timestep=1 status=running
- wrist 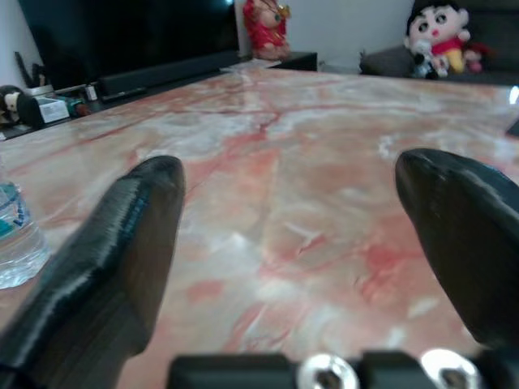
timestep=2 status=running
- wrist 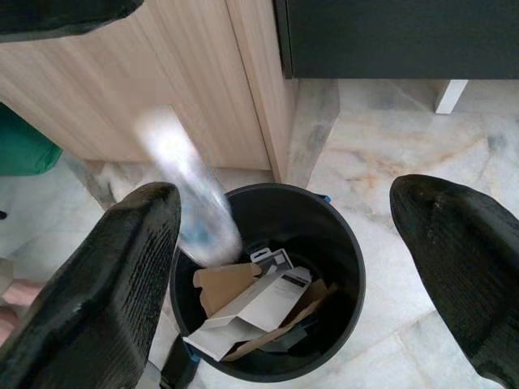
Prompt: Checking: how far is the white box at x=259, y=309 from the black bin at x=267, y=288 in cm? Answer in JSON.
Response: {"estimate_cm": 5.5}

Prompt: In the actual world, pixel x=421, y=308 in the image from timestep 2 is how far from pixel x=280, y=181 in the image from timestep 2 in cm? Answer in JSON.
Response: {"estimate_cm": 41.2}

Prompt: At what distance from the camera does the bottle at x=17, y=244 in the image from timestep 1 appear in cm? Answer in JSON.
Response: {"estimate_cm": 23.9}

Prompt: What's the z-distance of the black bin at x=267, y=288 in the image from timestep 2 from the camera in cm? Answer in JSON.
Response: {"estimate_cm": 55.9}

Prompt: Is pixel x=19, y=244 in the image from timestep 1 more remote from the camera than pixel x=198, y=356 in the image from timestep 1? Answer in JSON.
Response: {"estimate": true}

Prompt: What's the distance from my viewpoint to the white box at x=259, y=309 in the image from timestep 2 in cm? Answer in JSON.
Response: {"estimate_cm": 50.9}

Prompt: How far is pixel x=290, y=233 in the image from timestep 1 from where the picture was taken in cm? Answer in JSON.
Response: {"estimate_cm": 26.8}

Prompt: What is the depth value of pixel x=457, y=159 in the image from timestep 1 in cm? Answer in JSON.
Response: {"estimate_cm": 7.9}

